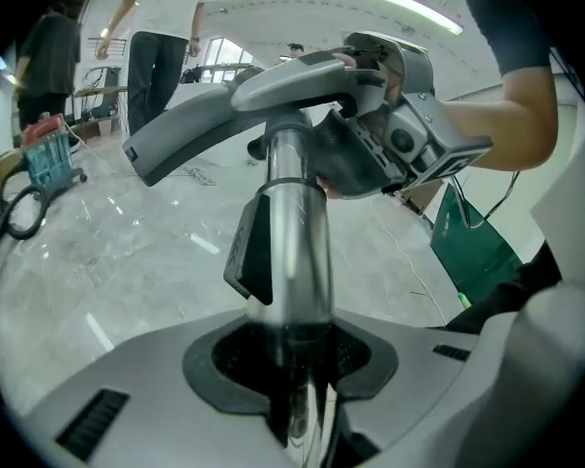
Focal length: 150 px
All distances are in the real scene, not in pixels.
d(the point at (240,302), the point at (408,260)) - 38.8 in
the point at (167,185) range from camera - 23.1 in
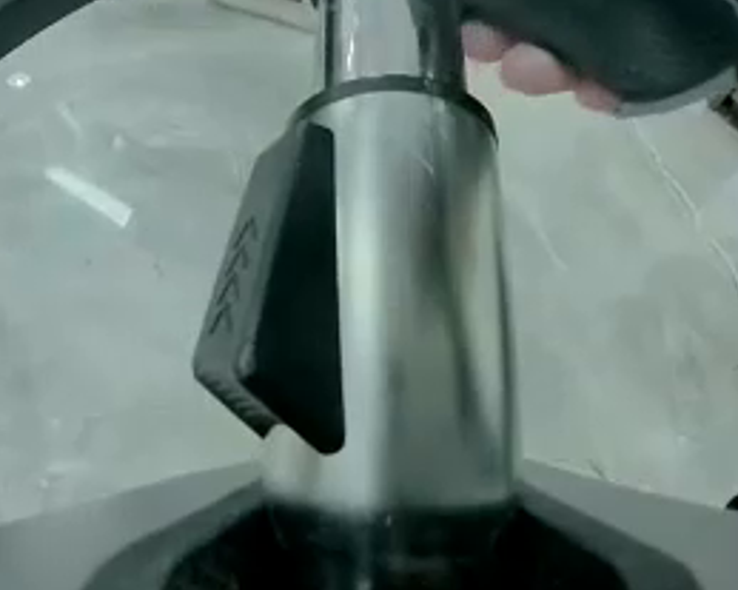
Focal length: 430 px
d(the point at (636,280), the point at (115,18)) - 33.8 in
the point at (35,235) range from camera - 11.8 in
